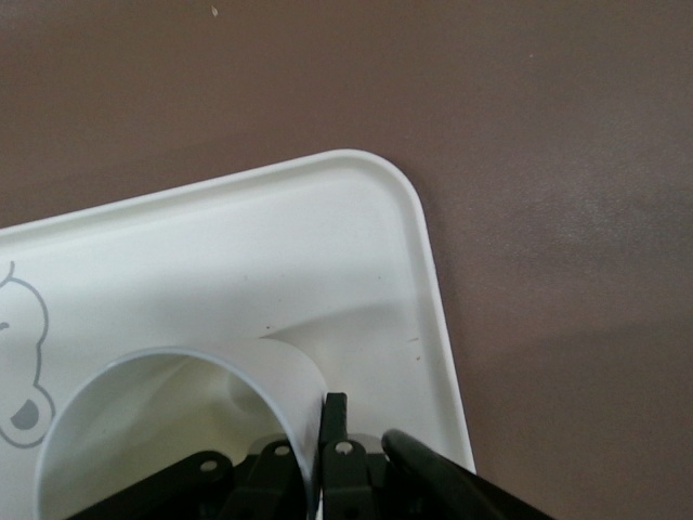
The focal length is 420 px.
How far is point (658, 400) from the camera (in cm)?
17.3
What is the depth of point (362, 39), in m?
0.188
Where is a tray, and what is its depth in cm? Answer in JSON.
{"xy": [304, 251], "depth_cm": 18.8}
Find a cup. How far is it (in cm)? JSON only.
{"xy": [162, 405], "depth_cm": 16.6}
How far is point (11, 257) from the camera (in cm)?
20.4
